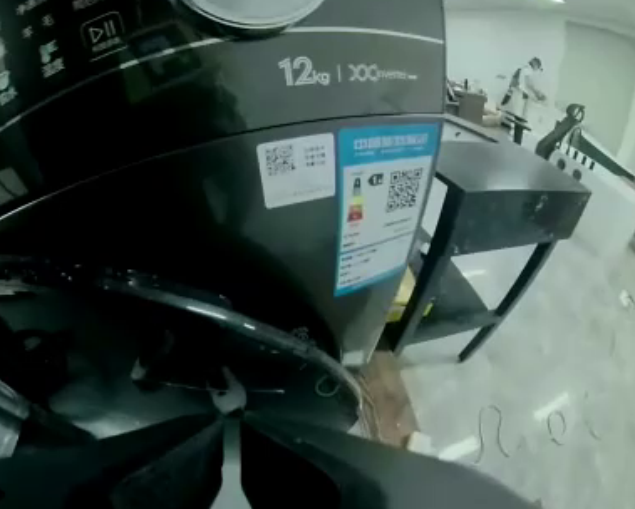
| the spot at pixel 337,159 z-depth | 5.2 inches |
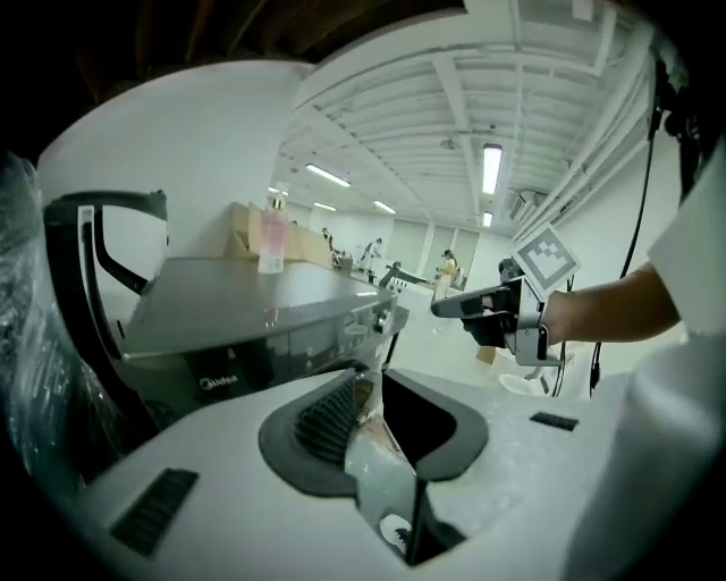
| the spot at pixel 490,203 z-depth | 118.3 inches |
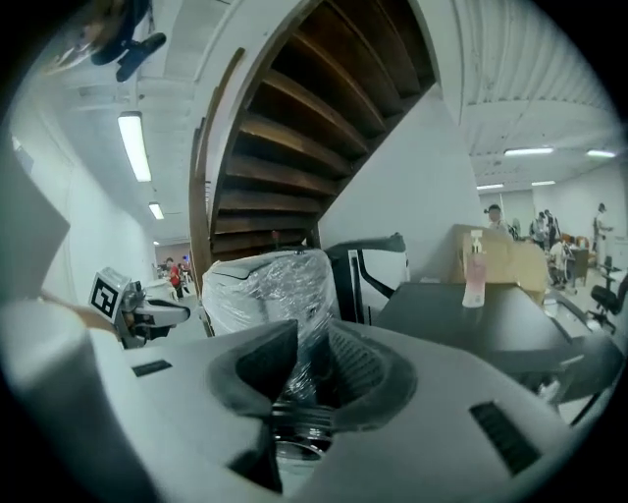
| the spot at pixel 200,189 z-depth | 40.2 inches |
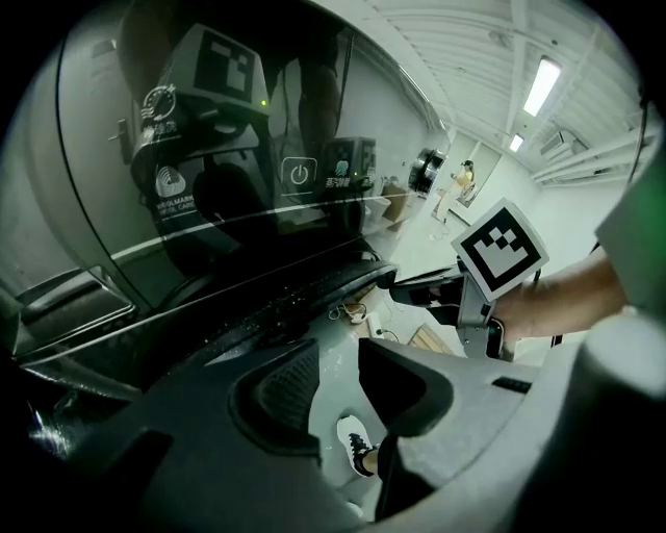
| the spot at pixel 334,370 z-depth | 25.5 inches |
